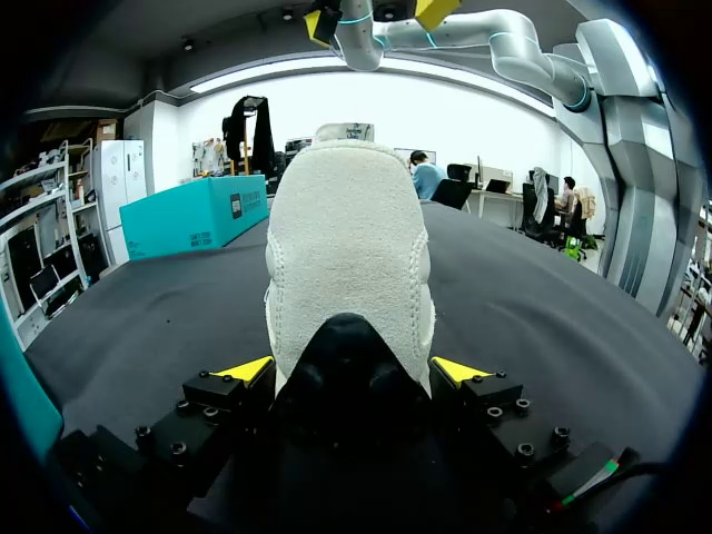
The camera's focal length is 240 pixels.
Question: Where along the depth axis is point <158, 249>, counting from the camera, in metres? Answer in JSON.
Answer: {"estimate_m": 0.38}

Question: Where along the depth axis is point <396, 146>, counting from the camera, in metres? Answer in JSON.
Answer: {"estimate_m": 2.87}

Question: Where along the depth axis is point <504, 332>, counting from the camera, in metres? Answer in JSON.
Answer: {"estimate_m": 0.16}

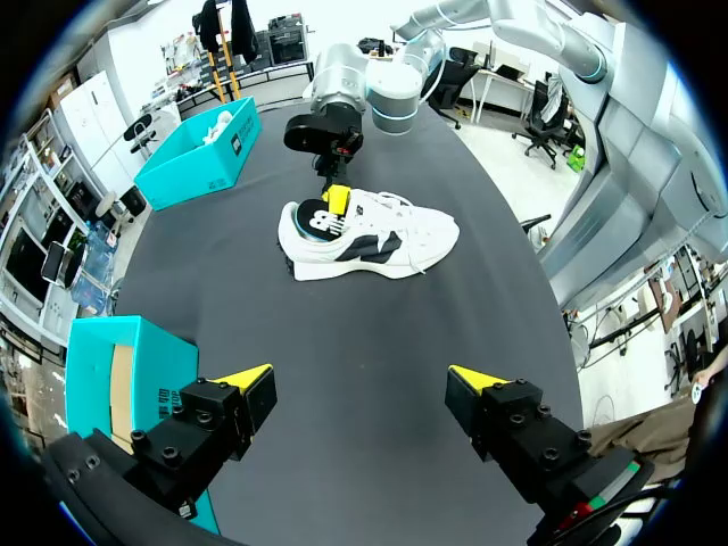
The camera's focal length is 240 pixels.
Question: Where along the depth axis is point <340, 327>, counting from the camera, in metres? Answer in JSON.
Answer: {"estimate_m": 0.34}

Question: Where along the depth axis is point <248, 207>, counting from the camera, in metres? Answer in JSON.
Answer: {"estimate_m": 0.47}

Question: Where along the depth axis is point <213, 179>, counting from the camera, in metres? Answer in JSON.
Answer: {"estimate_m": 0.47}

